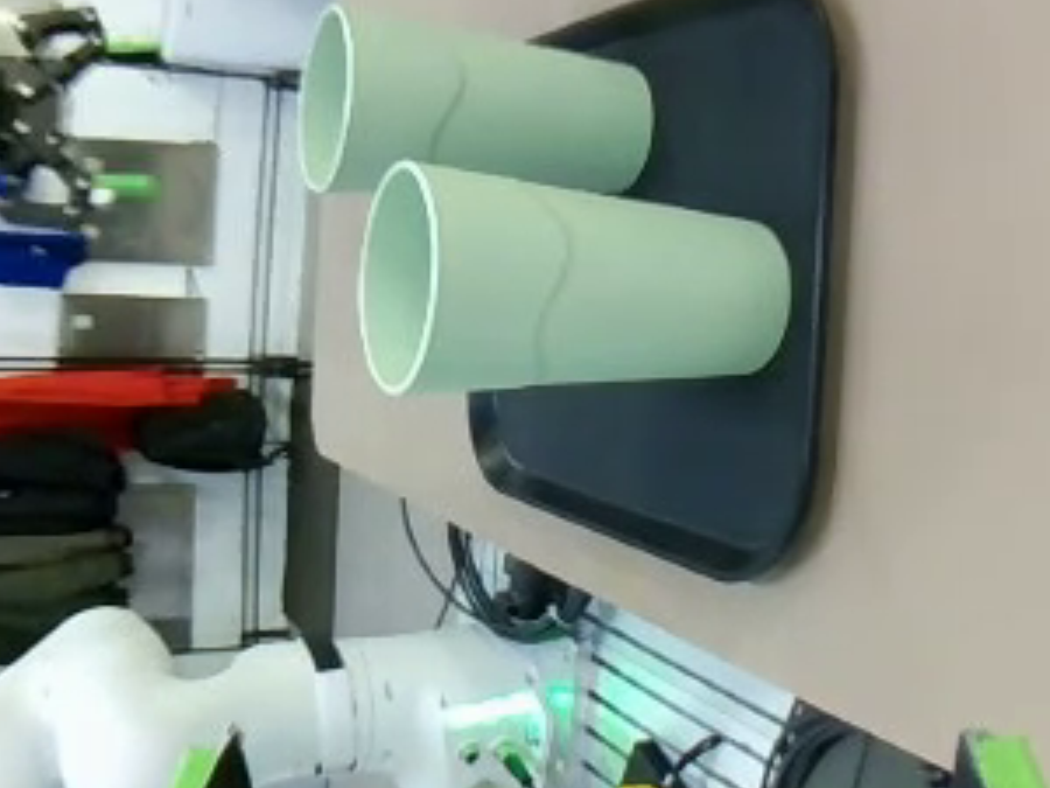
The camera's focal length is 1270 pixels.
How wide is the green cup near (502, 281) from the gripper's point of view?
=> around 7.0 cm
